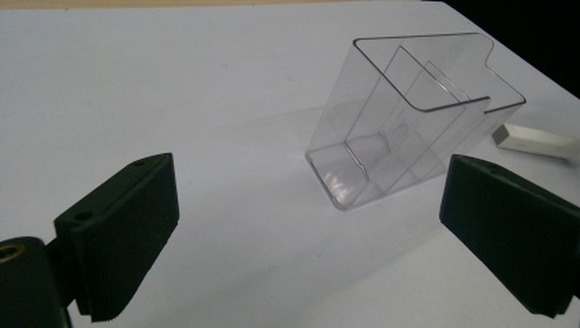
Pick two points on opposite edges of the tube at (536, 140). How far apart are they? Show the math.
Physical span ≈ 2.3 cm
Edges: (534, 152), (538, 131)
Span in pixels = √((538 − 534)² + (152 − 131)²) = 21 px
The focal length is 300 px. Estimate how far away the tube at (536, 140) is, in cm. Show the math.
Depth = focal length × physical span / span in pixels = 300 × 2.3 / 21 = 32.9 cm
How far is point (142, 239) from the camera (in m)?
0.075
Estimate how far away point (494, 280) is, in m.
0.215
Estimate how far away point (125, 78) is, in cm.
24.6
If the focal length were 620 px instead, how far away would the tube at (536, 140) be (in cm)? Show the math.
Depth = focal length × physical span / span in pixels = 620 × 2.3 / 21 = 67.9 cm
